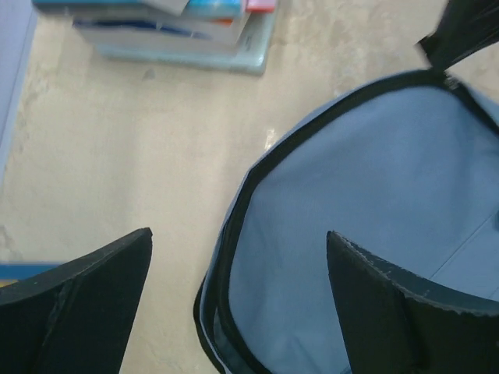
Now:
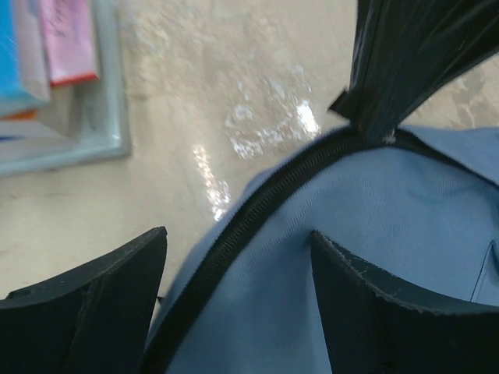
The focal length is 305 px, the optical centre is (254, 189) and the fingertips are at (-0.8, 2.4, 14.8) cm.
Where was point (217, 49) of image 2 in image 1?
[344, 24]
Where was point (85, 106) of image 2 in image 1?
[248, 34]
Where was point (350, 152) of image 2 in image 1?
[414, 84]
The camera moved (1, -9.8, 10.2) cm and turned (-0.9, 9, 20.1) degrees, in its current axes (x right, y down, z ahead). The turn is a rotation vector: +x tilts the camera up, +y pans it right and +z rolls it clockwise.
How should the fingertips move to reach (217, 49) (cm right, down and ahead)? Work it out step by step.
Match in image 1: (344, 24)
Lens distortion: small
Corrected for the turn = (344, 24) rotated by (0.9, -9, -20.1) degrees = (234, 8)
Parallax in y = 8 - 49 = -41 px
Pixels from centre = 8 - 189 = -181 px
Depth = (focal length × move down - pixels from centre × move ahead) / parallax = (305 × (-9.8) - (-181) × 10.2) / (-41) = (-2989 - (-1846.2)) / (-41) = -1142.8 / (-41) = 27.9 cm
Right of the camera = (x - centre x) × depth / focal length = (217 - 254) × 27.9 / 305 = -3.4 cm
Down from the camera = (y - centre y) × depth / focal length = (49 - 189) × 27.9 / 305 = -12.8 cm
From the fingertips = (right, down, depth) - fingertips = (-3.4, -12.8, 27.9) - (-0.8, 2.4, 14.8) = (-2.6, -15.2, 13.1) cm
Between the fingers? no
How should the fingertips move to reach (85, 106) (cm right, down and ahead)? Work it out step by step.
Match in image 1: (248, 34)
Lens distortion: small
Corrected for the turn = (248, 34) rotated by (0.9, -9, -20.1) degrees = (144, 44)
Parallax in y = 44 - 106 = -62 px
Pixels from centre = 44 - 189 = -145 px
Depth = (focal length × move down - pixels from centre × move ahead) / parallax = (305 × (-9.8) - (-145) × 10.2) / (-62) = (-2989 - (-1479)) / (-62) = -1510 / (-62) = 24.4 cm
Right of the camera ≈ -13.7 cm
Down from the camera ≈ -6.7 cm
From the fingertips = (right, down, depth) - fingertips = (-13.7, -6.7, 24.4) - (-0.8, 2.4, 14.8) = (-12.9, -9.1, 9.6) cm
Between the fingers? no
